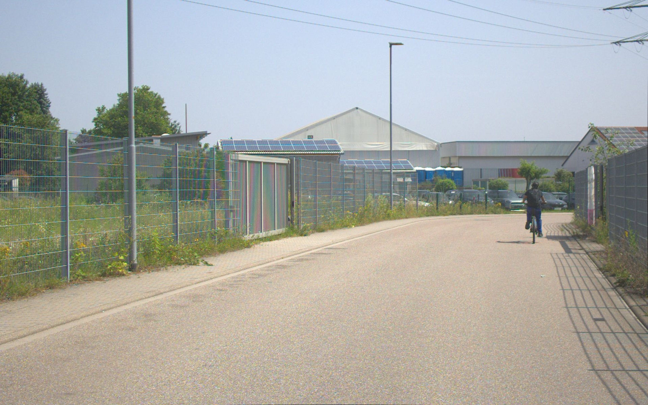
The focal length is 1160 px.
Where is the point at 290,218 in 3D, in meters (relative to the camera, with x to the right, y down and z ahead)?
(-0.82, 0.54, 30.72)

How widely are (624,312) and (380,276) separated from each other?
5.12 m

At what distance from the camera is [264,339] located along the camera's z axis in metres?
11.0

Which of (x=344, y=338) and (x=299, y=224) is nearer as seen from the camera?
(x=344, y=338)

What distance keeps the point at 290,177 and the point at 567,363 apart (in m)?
21.1

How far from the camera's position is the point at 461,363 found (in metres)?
9.83

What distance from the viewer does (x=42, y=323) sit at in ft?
38.5

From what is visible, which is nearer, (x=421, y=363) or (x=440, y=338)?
(x=421, y=363)

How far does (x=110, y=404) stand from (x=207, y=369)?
4.61 ft

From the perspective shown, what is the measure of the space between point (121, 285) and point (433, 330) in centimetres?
550

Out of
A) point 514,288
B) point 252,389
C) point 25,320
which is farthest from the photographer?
point 514,288

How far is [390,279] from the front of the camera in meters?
18.0

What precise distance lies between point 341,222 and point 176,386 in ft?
89.4

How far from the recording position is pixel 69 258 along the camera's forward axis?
16.6 m

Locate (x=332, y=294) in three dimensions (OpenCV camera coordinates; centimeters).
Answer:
(14, 128, 1553)

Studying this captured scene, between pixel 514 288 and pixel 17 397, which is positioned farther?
pixel 514 288

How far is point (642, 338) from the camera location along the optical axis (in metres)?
11.6

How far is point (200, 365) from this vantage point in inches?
376

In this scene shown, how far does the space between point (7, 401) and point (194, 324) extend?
4.32 meters

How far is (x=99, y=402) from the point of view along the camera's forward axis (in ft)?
25.9

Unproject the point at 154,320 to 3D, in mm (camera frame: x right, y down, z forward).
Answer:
(-1780, 1290, 12322)

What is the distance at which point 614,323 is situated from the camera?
1278cm

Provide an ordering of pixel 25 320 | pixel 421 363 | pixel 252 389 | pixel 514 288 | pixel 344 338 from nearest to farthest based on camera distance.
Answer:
pixel 252 389
pixel 421 363
pixel 344 338
pixel 25 320
pixel 514 288
